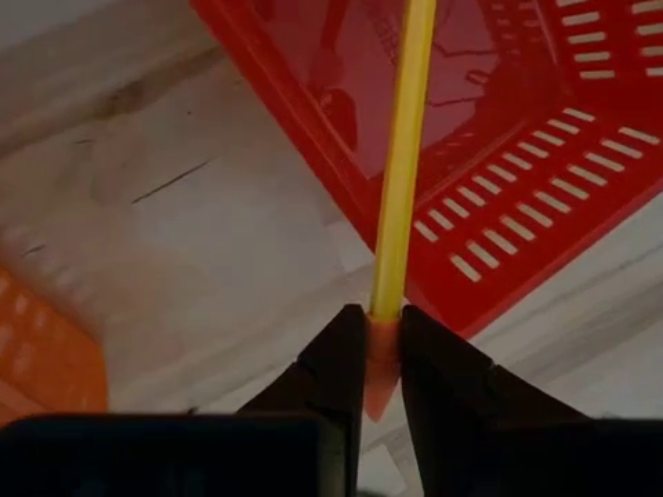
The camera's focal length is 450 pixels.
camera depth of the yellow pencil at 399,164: 9 cm
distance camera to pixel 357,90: 15 cm
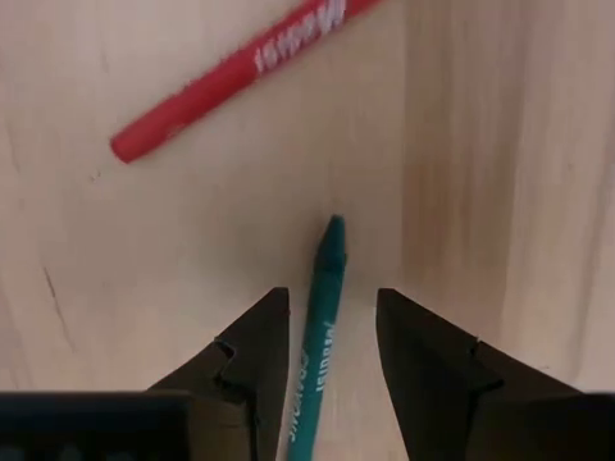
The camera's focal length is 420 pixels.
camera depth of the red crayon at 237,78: 9 cm
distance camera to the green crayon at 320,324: 11 cm
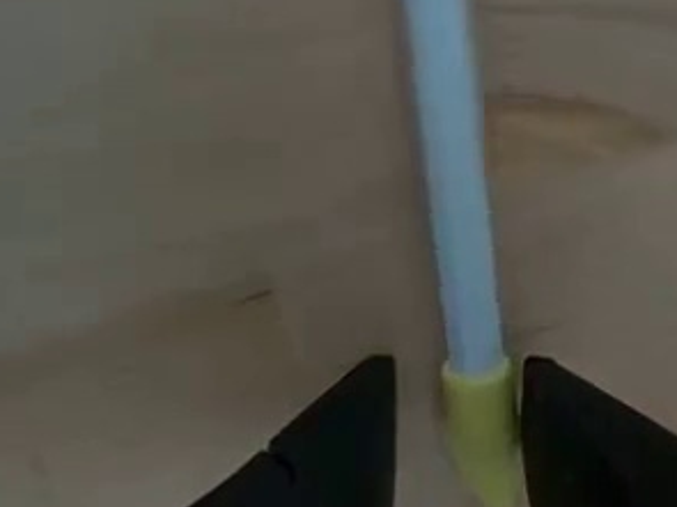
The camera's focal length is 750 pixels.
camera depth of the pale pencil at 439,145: 10 cm
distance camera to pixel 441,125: 10 cm
